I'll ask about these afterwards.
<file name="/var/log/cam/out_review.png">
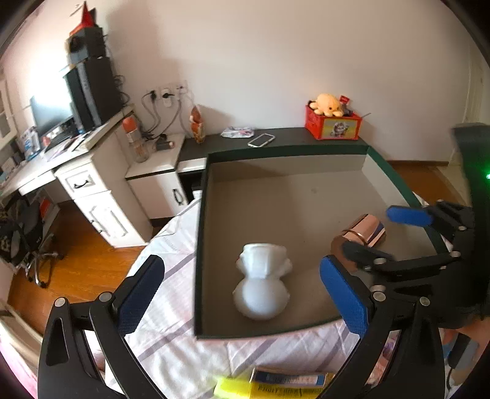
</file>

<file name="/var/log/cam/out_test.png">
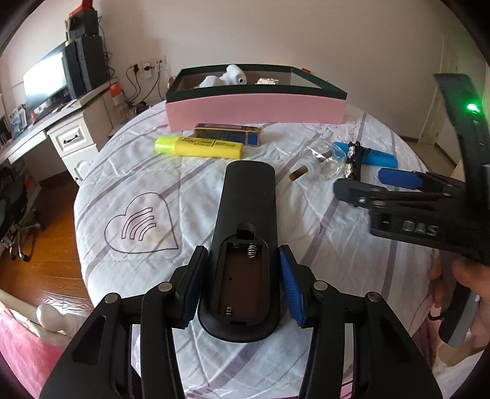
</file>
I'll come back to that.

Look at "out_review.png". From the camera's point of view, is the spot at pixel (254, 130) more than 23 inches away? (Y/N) Y
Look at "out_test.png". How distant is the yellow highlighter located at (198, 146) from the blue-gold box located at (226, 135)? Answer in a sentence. From the blue-gold box located at (226, 135) to the yellow highlighter located at (198, 146) it is 1.5 inches.
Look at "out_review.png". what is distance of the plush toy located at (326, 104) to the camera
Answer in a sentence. The z-distance from the camera to the plush toy located at (326, 104) is 34.6 inches.
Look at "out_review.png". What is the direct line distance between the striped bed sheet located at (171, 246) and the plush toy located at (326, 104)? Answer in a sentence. In the real scene, the striped bed sheet located at (171, 246) and the plush toy located at (326, 104) are separated by 41.6 inches, point to point.
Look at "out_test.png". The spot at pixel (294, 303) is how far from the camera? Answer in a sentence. The distance between the lens and the spot at pixel (294, 303) is 2.8 inches.
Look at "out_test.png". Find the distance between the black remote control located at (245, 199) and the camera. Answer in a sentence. From where the picture was taken, the black remote control located at (245, 199) is about 5.4 inches away.
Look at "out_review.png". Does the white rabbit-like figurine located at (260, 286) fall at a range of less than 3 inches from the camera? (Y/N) N
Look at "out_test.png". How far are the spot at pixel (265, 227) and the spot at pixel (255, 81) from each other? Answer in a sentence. From the spot at pixel (265, 227) to the spot at pixel (255, 81) it is 16.4 inches.
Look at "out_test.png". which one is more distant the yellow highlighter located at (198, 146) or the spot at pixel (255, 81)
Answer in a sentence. Between the yellow highlighter located at (198, 146) and the spot at pixel (255, 81), the one lying at greater depth is the spot at pixel (255, 81).
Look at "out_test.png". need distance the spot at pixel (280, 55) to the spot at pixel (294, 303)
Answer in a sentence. The straight-line distance between the spot at pixel (280, 55) and the spot at pixel (294, 303) is 58.3 inches.
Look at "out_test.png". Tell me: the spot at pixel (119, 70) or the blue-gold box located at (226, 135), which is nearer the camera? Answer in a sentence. When the spot at pixel (119, 70) and the blue-gold box located at (226, 135) are compared by distance to the camera, the closer is the blue-gold box located at (226, 135).
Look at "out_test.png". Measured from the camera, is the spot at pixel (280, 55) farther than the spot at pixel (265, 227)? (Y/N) Y
